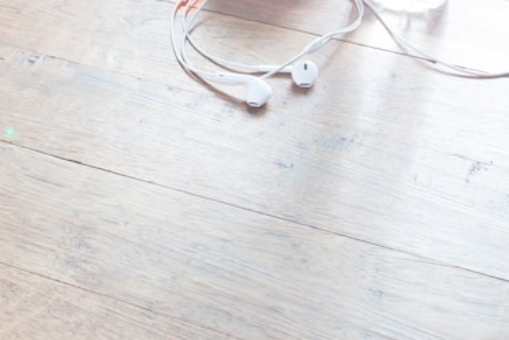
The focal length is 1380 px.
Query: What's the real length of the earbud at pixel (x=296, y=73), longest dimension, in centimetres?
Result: Roughly 3.8 cm at its longest.
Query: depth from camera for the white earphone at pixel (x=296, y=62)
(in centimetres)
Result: Approximately 81.7 cm.
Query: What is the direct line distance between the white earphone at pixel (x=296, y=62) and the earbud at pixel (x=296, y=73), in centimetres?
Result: About 1.4 cm.
